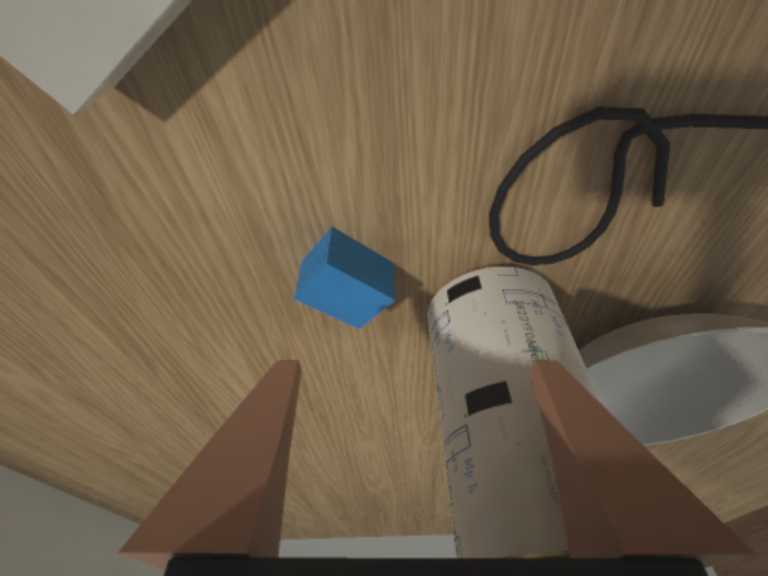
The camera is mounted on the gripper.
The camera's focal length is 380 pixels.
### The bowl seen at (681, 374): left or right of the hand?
right

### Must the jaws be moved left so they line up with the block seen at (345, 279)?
Yep

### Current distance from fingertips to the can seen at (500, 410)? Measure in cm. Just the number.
4.0

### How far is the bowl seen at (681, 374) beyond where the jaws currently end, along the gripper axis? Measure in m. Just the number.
0.070

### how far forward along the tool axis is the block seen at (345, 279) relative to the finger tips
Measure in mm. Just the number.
47

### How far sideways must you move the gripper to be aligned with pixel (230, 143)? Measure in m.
0.067 to the left

